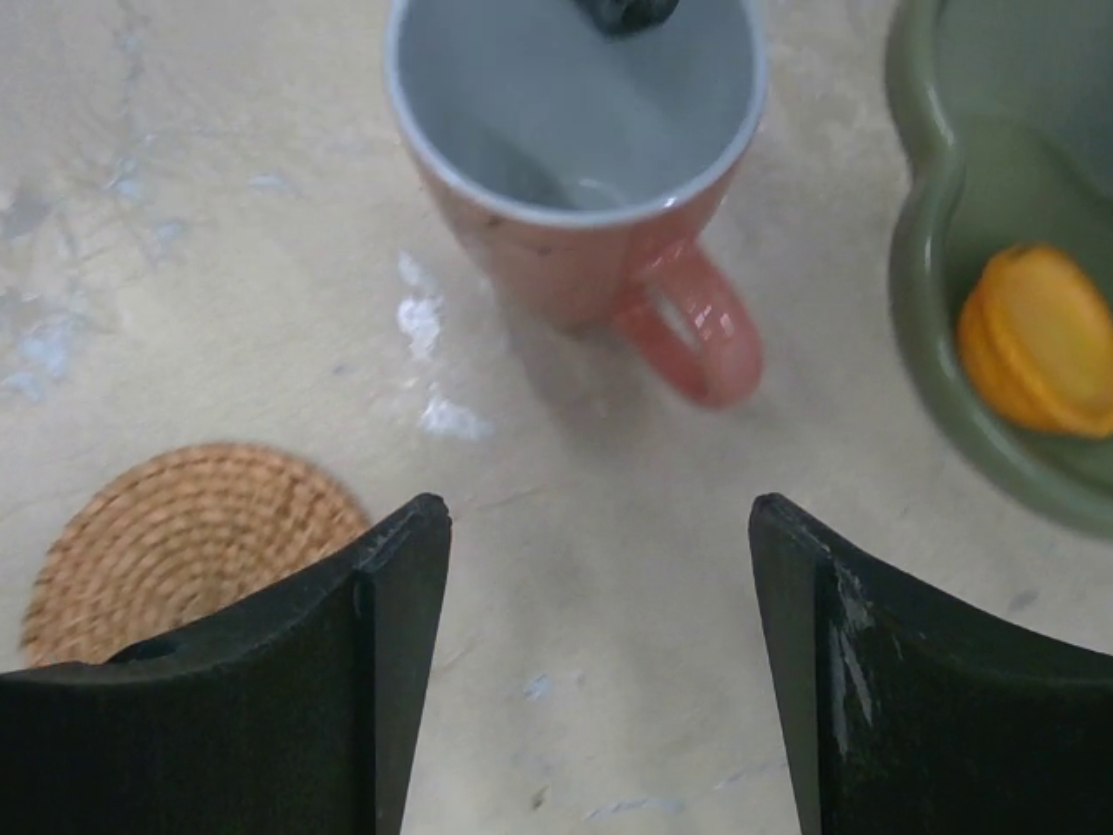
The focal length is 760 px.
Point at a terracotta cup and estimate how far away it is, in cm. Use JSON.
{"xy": [574, 129], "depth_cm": 21.9}
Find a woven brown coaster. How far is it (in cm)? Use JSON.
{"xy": [221, 514], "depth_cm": 23.1}
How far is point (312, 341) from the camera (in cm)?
24.8
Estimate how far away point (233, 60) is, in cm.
26.9
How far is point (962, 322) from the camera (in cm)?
23.3
